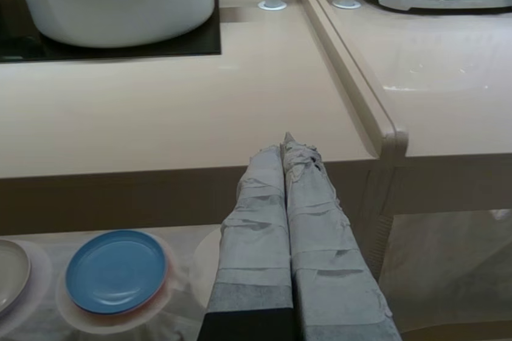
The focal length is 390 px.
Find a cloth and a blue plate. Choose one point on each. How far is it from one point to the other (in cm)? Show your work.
Cloth: pixel (498, 265), depth ≈ 74.0 cm
Blue plate: pixel (117, 268), depth ≈ 78.9 cm
Offset across the image ≈ 74.3 cm
Depth offset = 78.9 - 74.0 = 4.9 cm
Total distance = √(offset across the image² + depth offset²) = √(74.3² + 4.9²) = 74.5 cm
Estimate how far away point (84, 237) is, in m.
0.858
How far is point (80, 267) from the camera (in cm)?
77.8
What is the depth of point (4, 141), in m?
0.433
